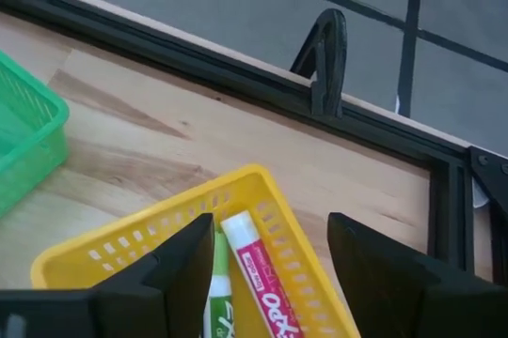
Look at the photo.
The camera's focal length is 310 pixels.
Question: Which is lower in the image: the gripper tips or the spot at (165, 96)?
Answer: In the image, the gripper tips appear lower than the spot at (165, 96).

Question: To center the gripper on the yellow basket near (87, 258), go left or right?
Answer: To bring the tool in line with the yellow basket near (87, 258), nudge it left.

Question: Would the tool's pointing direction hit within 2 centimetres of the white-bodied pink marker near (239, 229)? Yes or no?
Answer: No

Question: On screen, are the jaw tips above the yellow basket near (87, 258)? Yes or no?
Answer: Yes.

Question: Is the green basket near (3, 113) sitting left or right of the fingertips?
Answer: Compared with the jaws, the green basket near (3, 113) is off to the left.

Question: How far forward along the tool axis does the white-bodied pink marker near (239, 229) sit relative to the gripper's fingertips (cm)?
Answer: Only counting the approach direction, the white-bodied pink marker near (239, 229) is forward of the fingertip plane by 5.7 centimetres.

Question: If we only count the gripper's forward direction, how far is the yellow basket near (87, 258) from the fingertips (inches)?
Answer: Projected onto the approach axis, the distance from the fingertips to the yellow basket near (87, 258) comes to 0.8 inches.

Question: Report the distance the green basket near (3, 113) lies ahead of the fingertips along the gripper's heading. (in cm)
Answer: The forward offset of the green basket near (3, 113) from the gripper's fingertips along the tool axis is 10.2 centimetres.

